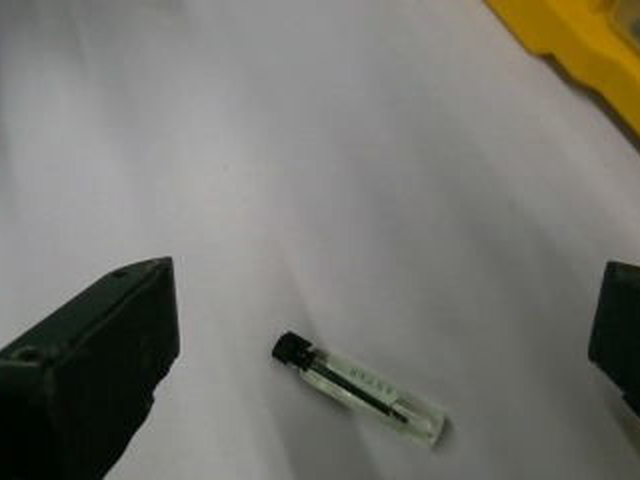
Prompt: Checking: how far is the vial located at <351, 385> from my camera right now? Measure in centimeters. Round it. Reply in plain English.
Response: The z-distance from the camera to the vial located at <351, 385> is 12 cm.

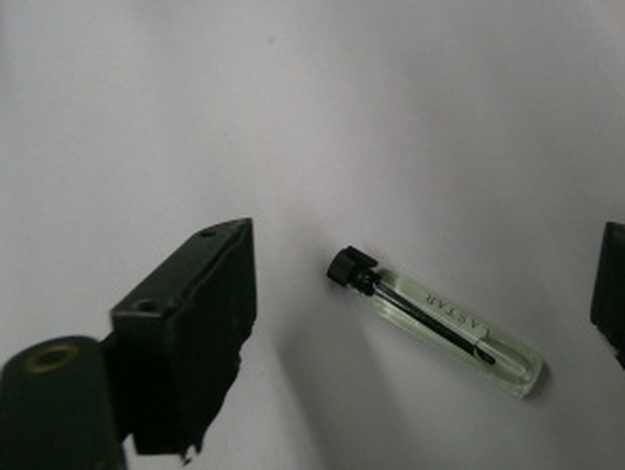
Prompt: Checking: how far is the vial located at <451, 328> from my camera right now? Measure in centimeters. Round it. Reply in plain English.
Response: The z-distance from the camera to the vial located at <451, 328> is 11 cm.

